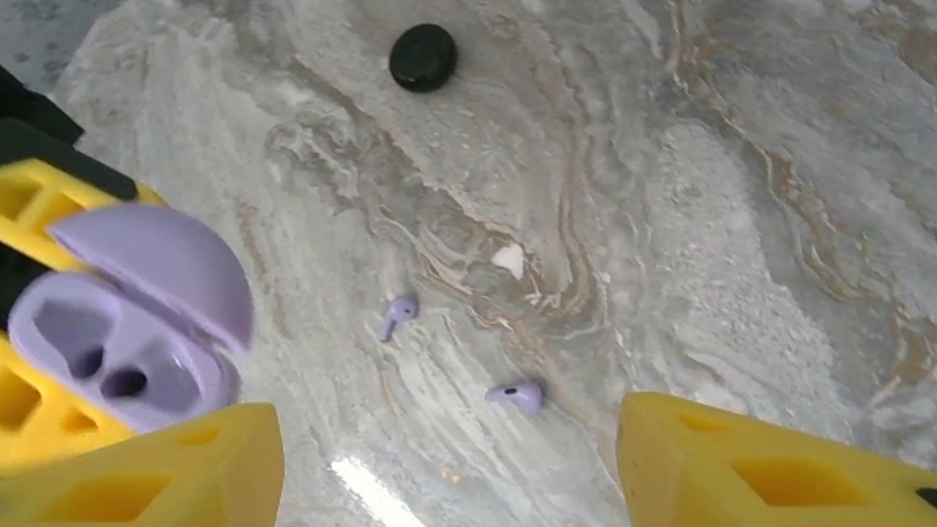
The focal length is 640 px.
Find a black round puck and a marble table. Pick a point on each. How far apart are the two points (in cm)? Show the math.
Black round puck: pixel (425, 57), depth ≈ 42.7 cm
Marble table: pixel (700, 121), depth ≈ 35.6 cm
Gap in the image plane ≈ 16.4 cm
Depth gap = 42.7 - 35.6 = 7.1 cm
Distance = √(gap in the image plane² + depth gap²) = √(16.4² + 7.1²) = 17.9 cm
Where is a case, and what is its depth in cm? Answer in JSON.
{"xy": [122, 316], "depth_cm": 13.0}
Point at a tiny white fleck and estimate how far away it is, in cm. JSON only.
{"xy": [508, 261], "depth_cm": 38.0}
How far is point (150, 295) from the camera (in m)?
0.13
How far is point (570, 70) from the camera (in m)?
0.40
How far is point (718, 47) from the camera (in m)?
0.36
